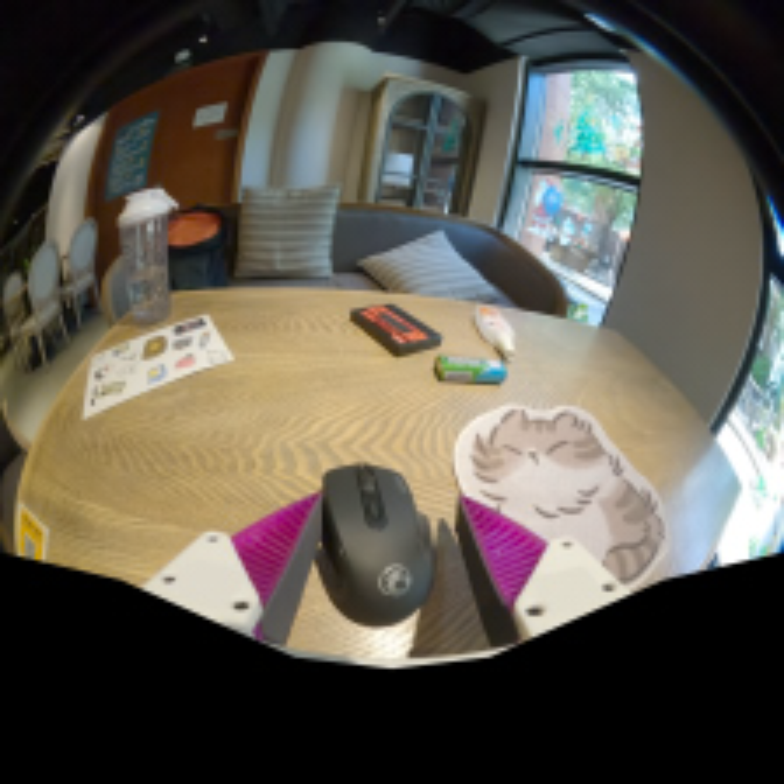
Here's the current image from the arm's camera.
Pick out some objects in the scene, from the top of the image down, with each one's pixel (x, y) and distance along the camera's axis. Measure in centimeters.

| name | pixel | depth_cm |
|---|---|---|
| striped pillow | [281, 232] | 108.1 |
| black trash bin | [197, 236] | 88.2 |
| striped pillow | [428, 264] | 117.8 |
| black and red box | [397, 330] | 41.0 |
| white tube | [495, 330] | 45.0 |
| green cylindrical package | [453, 369] | 35.3 |
| cat-shaped mouse pad | [558, 474] | 26.2 |

